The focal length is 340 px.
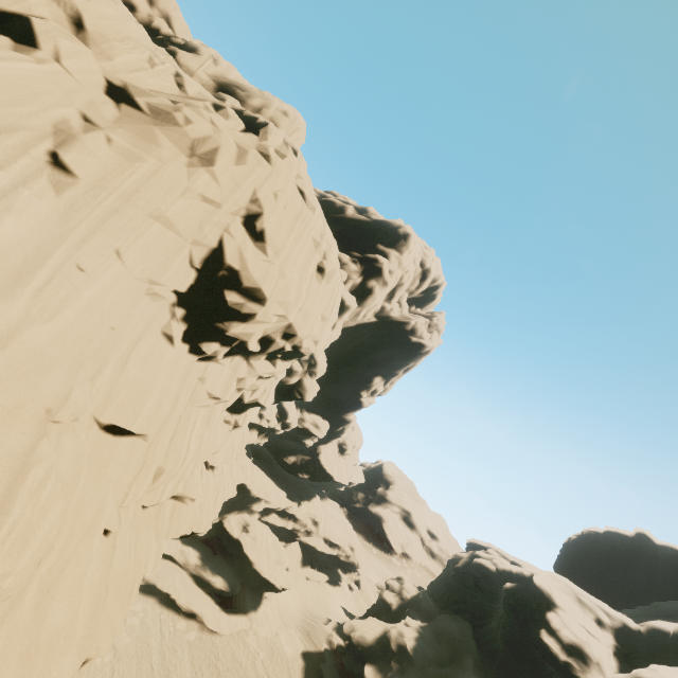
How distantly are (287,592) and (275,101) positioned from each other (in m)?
51.5

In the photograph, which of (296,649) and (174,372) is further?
(296,649)

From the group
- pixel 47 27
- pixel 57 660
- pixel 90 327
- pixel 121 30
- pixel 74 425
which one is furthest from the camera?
pixel 121 30

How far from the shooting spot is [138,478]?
1089cm

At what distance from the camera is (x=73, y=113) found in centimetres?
962

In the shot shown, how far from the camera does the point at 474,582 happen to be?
4234 centimetres

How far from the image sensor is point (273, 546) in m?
38.3

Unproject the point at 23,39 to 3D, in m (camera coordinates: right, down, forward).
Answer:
(-9.66, -9.17, 10.39)

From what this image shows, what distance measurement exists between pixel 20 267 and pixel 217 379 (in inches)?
348

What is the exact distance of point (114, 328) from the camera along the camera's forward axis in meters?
10.5

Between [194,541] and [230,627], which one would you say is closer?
[230,627]

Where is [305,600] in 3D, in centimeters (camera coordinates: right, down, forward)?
(-423, 3310, 4297)

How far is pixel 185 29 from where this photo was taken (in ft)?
97.1

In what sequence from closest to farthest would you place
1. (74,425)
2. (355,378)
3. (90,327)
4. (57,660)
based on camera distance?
1. (57,660)
2. (74,425)
3. (90,327)
4. (355,378)

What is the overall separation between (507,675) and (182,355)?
136ft

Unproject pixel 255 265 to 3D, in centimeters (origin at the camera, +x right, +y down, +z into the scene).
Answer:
(-372, -329, 1516)

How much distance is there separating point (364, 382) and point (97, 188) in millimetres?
42502

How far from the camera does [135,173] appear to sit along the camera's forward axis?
977 centimetres

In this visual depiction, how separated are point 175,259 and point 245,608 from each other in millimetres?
35324

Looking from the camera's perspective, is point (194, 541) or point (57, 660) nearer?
point (57, 660)

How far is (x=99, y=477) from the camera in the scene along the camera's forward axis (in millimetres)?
9578

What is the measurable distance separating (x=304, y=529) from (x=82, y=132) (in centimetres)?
5220

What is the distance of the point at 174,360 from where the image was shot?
13062 mm
